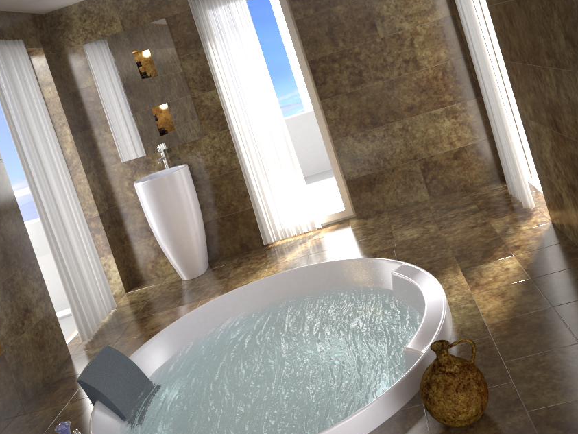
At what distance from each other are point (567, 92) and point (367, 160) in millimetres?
2495

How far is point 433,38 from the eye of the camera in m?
4.66

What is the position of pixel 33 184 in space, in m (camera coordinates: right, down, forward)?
(-1.79, -0.23, 4.26)

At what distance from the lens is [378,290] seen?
11.6 ft

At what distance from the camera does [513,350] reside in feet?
8.88

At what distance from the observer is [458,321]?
282 centimetres

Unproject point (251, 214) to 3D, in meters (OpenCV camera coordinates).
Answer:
(-0.32, -0.03, 5.26)

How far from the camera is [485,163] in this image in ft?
16.1

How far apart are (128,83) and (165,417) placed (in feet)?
9.81

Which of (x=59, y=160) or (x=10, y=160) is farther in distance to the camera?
(x=10, y=160)

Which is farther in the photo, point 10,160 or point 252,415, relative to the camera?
point 10,160

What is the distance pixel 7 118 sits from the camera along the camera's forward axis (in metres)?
4.13

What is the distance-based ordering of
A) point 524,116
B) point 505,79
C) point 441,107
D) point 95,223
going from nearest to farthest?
point 524,116 < point 505,79 < point 441,107 < point 95,223

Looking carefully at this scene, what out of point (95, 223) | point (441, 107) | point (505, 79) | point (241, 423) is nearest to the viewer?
point (241, 423)

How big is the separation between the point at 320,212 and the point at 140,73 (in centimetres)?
217

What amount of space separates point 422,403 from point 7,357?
258 cm

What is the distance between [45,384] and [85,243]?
1099 millimetres

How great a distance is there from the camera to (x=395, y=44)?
471 centimetres

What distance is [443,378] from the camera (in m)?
2.13

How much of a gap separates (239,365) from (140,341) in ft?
2.97

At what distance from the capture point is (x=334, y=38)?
15.6 feet

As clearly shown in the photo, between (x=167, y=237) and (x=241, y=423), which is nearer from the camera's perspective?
(x=241, y=423)

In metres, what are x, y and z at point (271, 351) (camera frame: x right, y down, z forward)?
(-0.09, 0.67, 3.28)
